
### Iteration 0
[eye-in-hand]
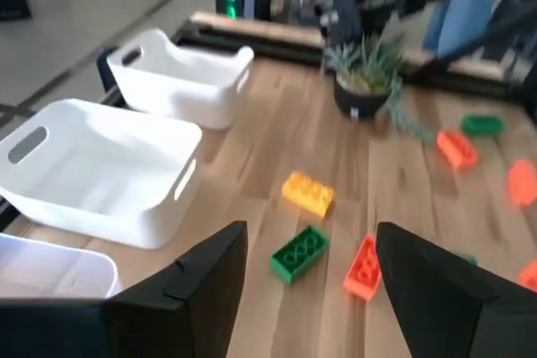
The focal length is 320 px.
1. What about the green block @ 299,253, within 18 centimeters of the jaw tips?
No.
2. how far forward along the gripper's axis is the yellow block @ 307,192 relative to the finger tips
29 centimeters.

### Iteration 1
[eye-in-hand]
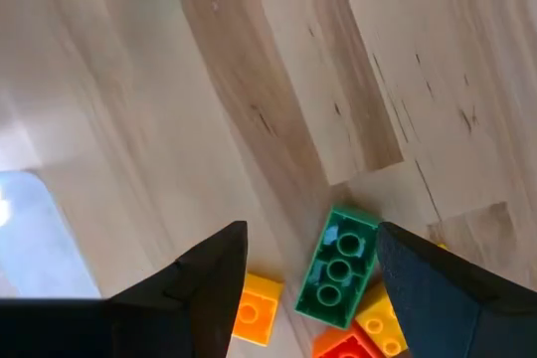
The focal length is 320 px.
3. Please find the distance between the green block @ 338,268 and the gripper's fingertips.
8 centimeters.

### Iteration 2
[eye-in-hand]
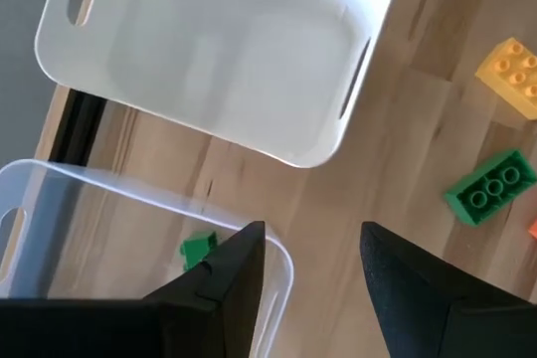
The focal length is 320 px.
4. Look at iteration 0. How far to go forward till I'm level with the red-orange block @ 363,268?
20 centimeters.
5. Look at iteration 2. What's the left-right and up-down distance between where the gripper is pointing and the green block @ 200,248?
Left 8 centimeters and down 8 centimeters.
